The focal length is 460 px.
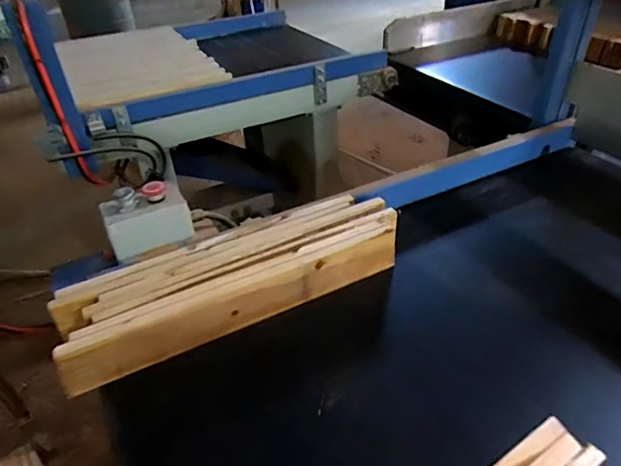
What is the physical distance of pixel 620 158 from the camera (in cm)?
138.0

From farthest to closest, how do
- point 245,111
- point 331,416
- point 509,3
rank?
point 509,3 > point 245,111 > point 331,416

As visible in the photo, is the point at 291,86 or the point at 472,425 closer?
the point at 472,425

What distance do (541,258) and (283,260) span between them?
0.471 meters

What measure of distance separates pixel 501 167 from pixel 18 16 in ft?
3.776

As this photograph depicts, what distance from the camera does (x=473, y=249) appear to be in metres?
0.851

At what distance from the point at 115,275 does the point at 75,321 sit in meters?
0.086

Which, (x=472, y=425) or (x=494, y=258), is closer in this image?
(x=472, y=425)

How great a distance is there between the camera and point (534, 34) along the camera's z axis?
5.947 ft

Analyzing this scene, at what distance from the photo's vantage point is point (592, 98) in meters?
1.330

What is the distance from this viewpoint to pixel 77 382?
0.596 m

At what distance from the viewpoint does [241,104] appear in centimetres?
151.0

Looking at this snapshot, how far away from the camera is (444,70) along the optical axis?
5.879ft

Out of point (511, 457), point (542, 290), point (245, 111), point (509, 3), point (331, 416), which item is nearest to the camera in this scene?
point (511, 457)

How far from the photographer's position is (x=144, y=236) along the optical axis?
73.3 cm

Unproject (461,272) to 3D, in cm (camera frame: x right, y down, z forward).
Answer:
(26.8, 7.0, 82.2)

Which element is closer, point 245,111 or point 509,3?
point 245,111

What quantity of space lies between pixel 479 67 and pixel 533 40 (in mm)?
260

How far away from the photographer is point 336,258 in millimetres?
723

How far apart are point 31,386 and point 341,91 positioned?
1581mm

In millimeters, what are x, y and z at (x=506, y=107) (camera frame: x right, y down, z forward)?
(751, -483, 1780)

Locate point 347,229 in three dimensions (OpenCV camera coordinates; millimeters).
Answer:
(60, -6, 764)

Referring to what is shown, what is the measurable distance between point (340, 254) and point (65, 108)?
0.883 meters
